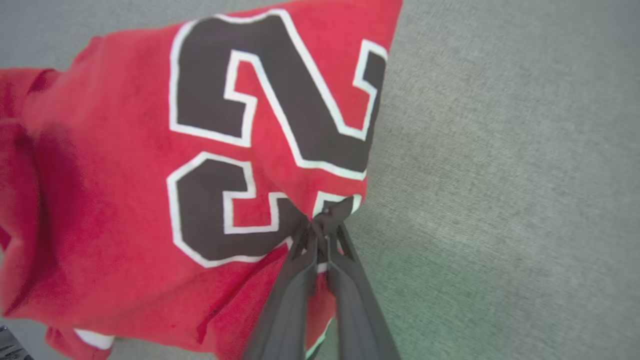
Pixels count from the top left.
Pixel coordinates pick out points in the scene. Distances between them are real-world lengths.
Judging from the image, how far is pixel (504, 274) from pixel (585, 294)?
1.6 inches
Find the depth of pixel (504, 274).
4.8 inches
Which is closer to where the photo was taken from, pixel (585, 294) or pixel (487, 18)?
pixel (585, 294)
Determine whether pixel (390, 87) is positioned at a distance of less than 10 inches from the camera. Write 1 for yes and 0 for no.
1
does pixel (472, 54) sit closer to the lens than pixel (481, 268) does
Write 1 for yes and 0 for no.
0
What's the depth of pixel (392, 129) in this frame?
5.6 inches
